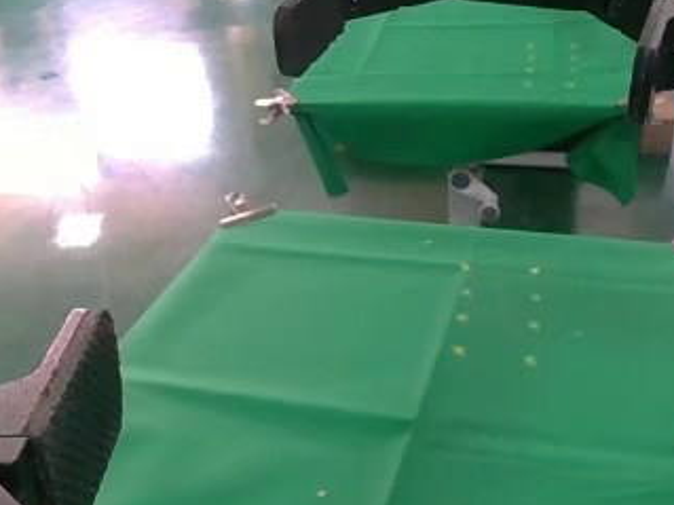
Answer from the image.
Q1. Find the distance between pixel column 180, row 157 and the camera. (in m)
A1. roughly 2.96 m

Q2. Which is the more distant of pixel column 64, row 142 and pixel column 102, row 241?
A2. pixel column 64, row 142

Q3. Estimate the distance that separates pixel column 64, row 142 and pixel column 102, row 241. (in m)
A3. roughly 0.69 m

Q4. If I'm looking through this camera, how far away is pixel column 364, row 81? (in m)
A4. roughly 1.55 m

